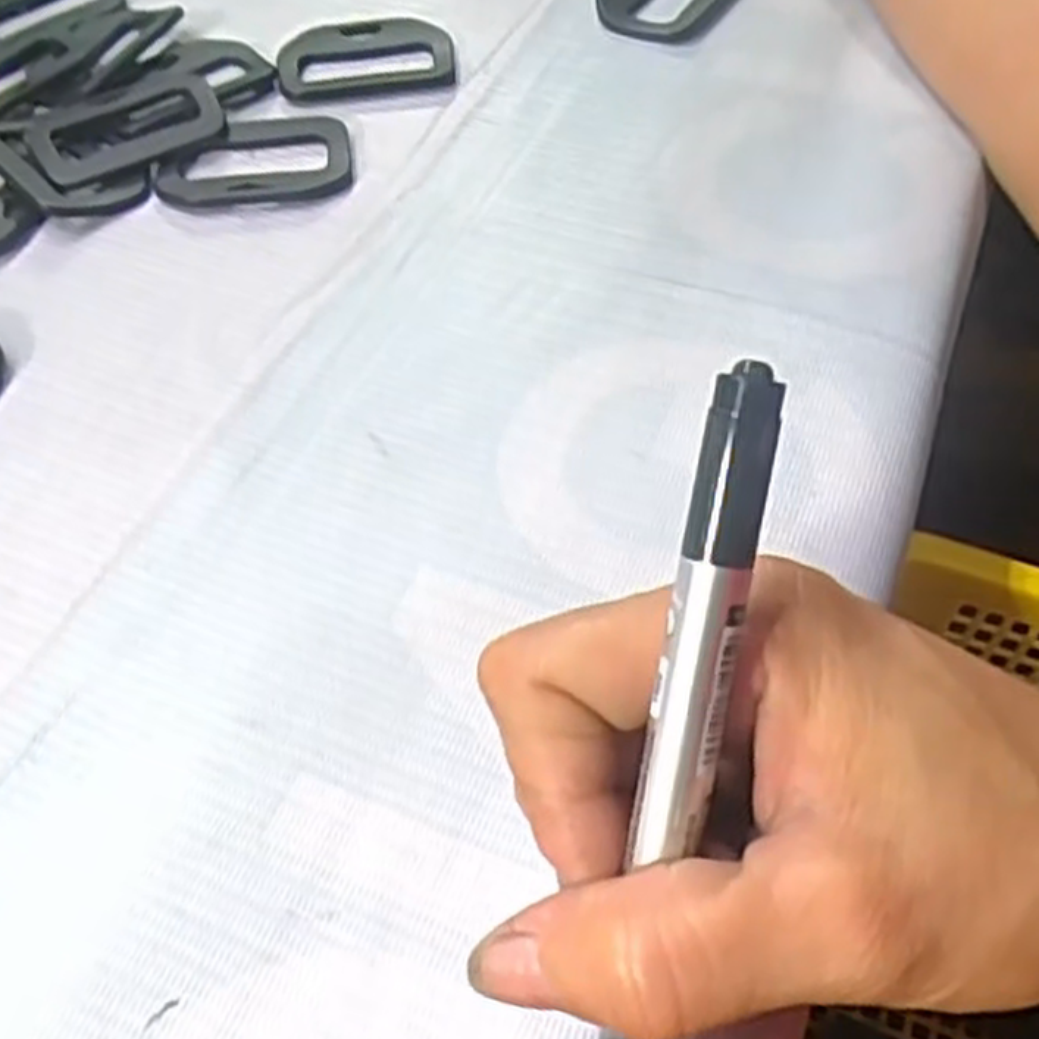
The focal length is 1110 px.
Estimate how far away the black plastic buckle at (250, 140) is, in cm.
35.2
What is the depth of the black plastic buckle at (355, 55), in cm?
38.6
